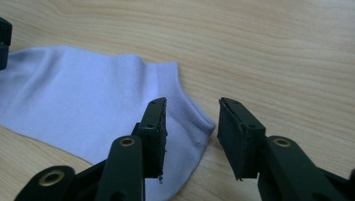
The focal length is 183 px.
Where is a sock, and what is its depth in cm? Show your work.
Pixel: (84, 101)
Edge pixels: (79, 157), (132, 55)
Span in the image = √((132 − 79)² + (157 − 55)²) = 115 px
Actual span ≈ 8.3 cm
Depth = focal length × actual span / span in the image = 183 × 8.3 / 115 = 13.2 cm
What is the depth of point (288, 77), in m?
0.134
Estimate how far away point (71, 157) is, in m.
0.121
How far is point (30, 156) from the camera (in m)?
0.125
